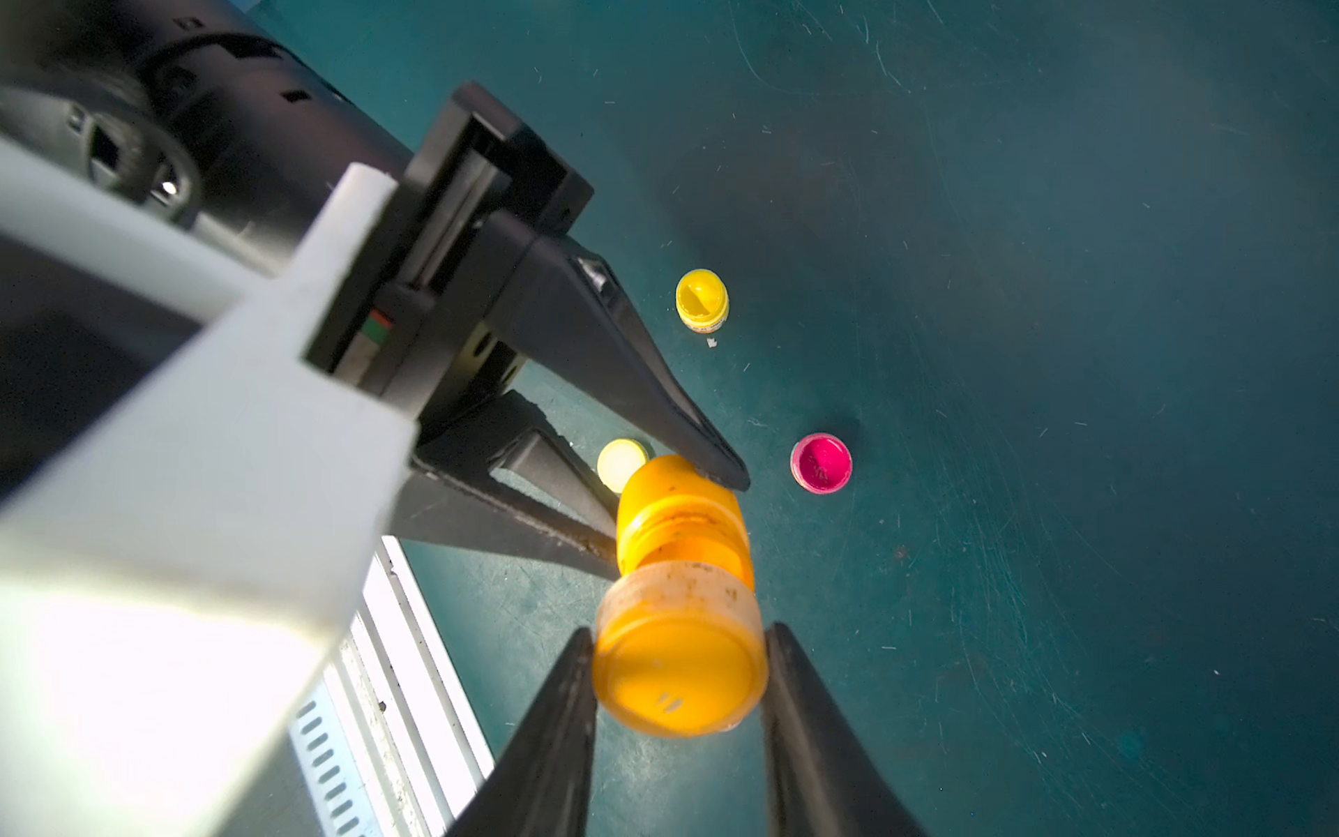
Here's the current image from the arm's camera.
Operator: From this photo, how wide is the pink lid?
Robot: About 3.5 cm across.
